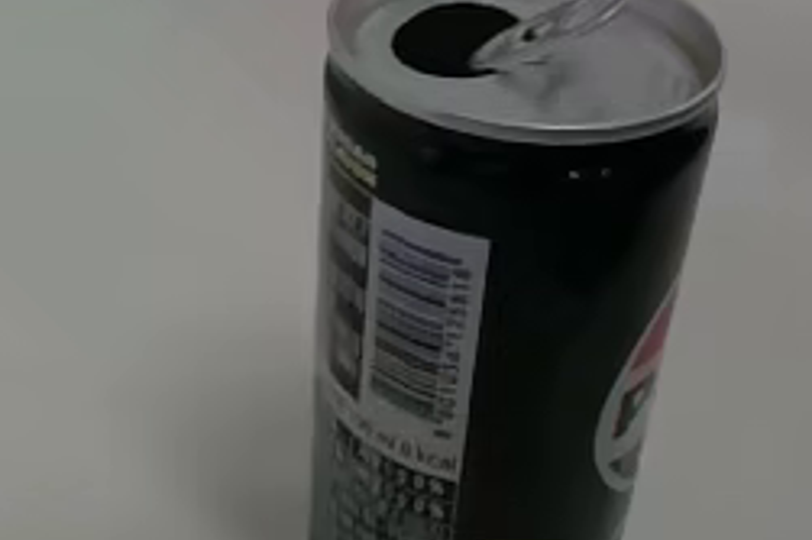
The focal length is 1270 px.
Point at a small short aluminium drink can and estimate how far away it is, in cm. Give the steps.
Pixel: (515, 312)
Endpoints: (317, 309), (666, 329)
Span in pixels = sqrt((666 - 317)^2 + (329 - 309)^2) = 350 px
Actual span ≈ 4.8 cm
Depth = focal length * actual span / span in pixels = 1270 * 4.8 / 350 = 17.4 cm
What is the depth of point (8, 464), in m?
0.230
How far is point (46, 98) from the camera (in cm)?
34.2
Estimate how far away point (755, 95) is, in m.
0.372
